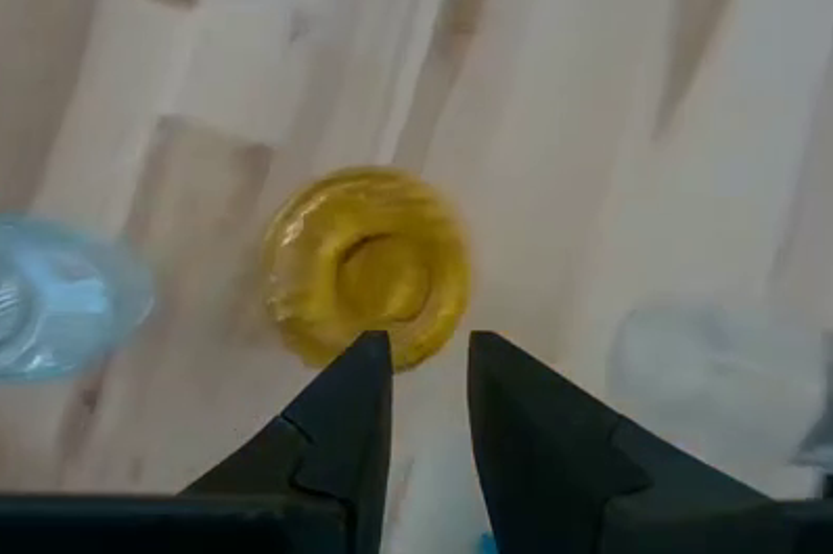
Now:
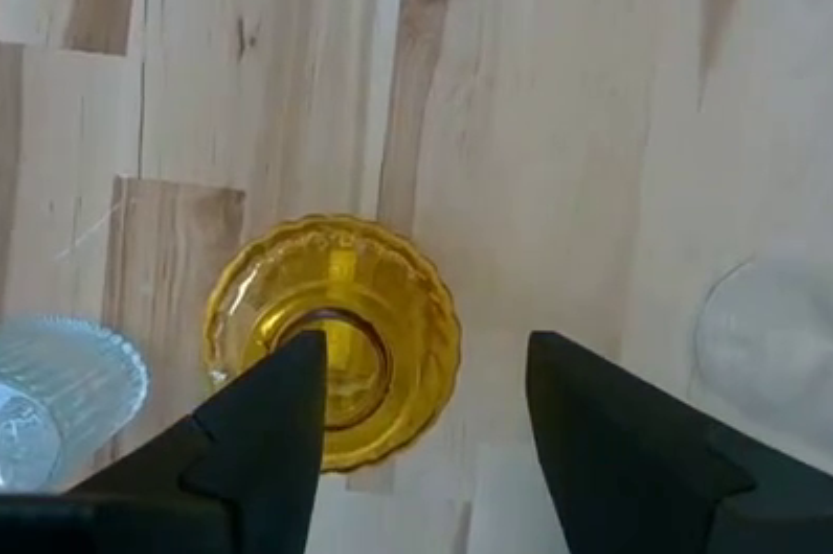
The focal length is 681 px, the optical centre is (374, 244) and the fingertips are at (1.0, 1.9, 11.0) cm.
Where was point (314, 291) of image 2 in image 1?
[356, 232]
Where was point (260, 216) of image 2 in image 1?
[284, 175]
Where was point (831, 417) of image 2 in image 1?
[712, 408]
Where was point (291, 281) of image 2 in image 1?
[337, 222]
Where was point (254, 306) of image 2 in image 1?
[304, 239]
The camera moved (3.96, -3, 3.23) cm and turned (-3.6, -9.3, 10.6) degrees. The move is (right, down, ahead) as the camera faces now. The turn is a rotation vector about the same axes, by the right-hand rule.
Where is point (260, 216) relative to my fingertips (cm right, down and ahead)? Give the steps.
In image 1: (284, 175)
Lens distortion: small
Without the rotation = (284, 175) rotated by (3.6, 9.3, -10.6) degrees = (379, 140)
Disparity in x = 379 - 260 = 119 px
Pixels from centre = 379 - 374 = 5 px
Depth = (focal length × move right - pixels from centre × move ahead) / disparity = (681 × 3.96 - 5 × 3.23) / 119 = (2696.76 - 16.15) / 119 = 2680.61 / 119 = 22.5 cm
Right of the camera = (x - centre x) × depth / focal length = (260 - 374) × 22.5 / 681 = -3.8 cm
Down from the camera = (y - centre y) × depth / focal length = (216 - 244) × 22.5 / 681 = -0.9 cm
Offset = (right, down, depth) - fingertips = (-3.8, -0.9, 22.5) - (1.0, 1.9, 11.0) = (-4.8, -2.8, 11.5) cm
Would the fingertips close on that exact spot? no
